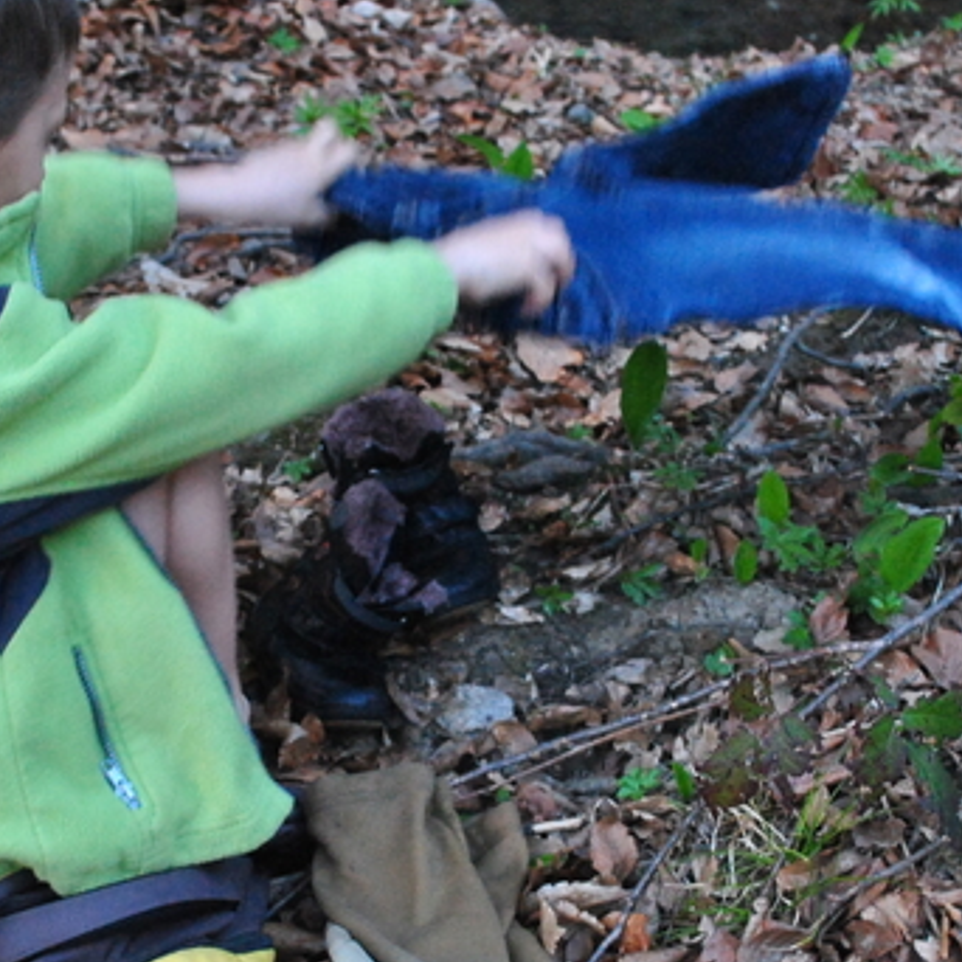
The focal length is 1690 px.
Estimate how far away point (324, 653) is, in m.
3.297
